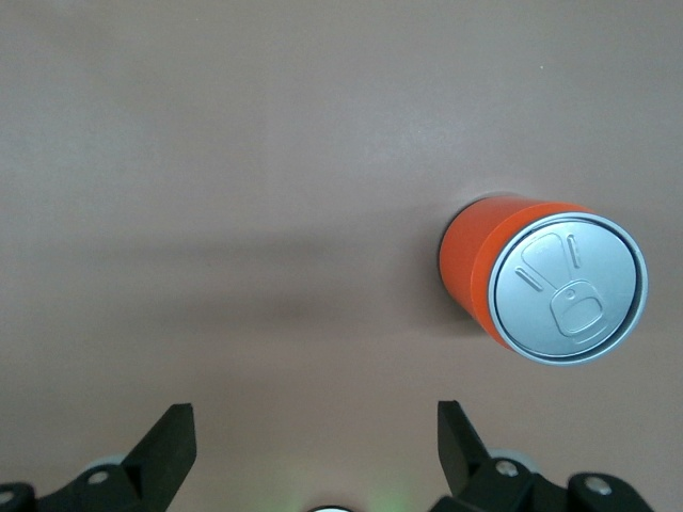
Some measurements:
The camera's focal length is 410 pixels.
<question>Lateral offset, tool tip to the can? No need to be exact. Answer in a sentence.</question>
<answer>My estimate is 23 cm right.</answer>
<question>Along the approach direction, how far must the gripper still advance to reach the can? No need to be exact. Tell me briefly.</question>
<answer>26 cm ahead.</answer>
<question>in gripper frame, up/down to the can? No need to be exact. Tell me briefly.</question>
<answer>1 cm up in the wrist view.</answer>
